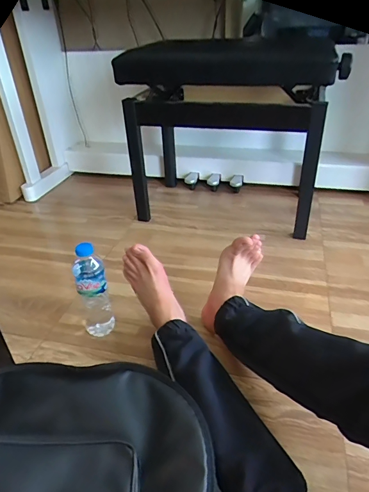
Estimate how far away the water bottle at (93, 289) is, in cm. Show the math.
Endpoints: (81, 242), (104, 336)
True size ≈ 19.7 cm
Size in pixels = √((104 − 81)² + (336 − 242)²) = 97 px
Focal length ≈ 370 px
Depth = focal length × true size ÷ size in pixels = 370 × 19.7 ÷ 97 = 75.1 cm
